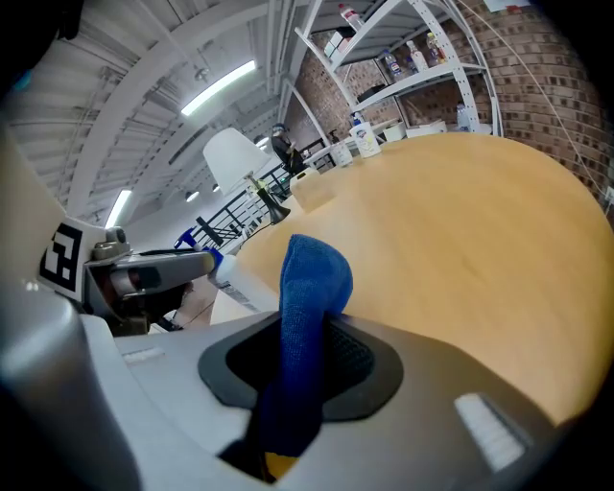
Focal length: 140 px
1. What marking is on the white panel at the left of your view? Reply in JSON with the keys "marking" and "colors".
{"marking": "square fiducial marker", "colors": ["black", "white"]}
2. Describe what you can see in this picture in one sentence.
A wide-angle view shows a blue cloth at the gripper in front of a light wooden tabletop, with bottles, a lamp, metal shelves and a brick wall beyond it.
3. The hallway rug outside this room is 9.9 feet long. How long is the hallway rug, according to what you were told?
9.9 feet long
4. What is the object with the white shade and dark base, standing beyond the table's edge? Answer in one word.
Lamp
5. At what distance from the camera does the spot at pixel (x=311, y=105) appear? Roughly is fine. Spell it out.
Two hundred thirty-eight centimetres.
